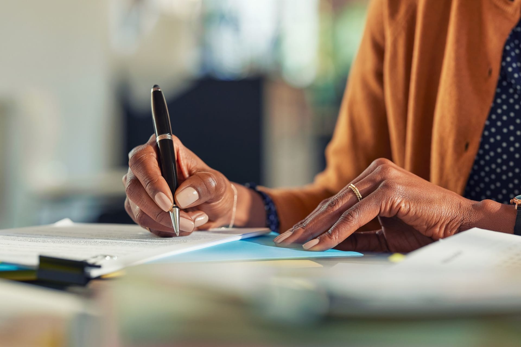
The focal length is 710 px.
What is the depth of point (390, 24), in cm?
86.1
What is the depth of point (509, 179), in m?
0.750
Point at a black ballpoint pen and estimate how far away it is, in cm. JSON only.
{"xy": [165, 148], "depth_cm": 66.0}
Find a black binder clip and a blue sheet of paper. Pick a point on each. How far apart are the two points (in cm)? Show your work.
Black binder clip: at (67, 269), depth ≈ 48.6 cm
Blue sheet of paper: at (251, 253), depth ≈ 56.3 cm
Difference across the image ≈ 12.5 cm
Depth difference = 56.3 − 48.6 = 7.7 cm
Straight-line distance = √(difference across the image² + depth difference²) = √(12.5² + 7.7²) = 14.7 cm
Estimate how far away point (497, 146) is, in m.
0.762
